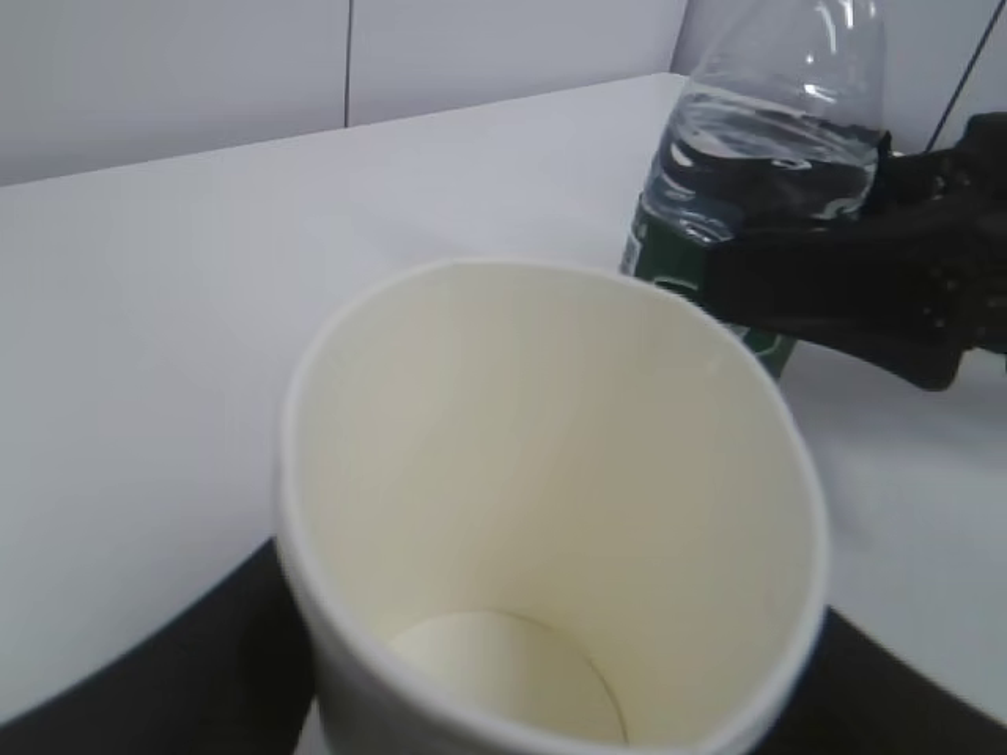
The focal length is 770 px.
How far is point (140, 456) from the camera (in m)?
0.226
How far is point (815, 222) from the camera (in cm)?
20.7
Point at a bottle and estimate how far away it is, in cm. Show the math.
Location: (774, 132)
Edges: (676, 109), (872, 182)
Span in pixels = √((872 − 676)² + (182 − 109)²) = 209 px
Real span ≈ 5.7 cm
Depth = focal length × real span / span in pixels = 770 × 5.7 / 209 = 21.0 cm
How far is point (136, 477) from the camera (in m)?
0.219
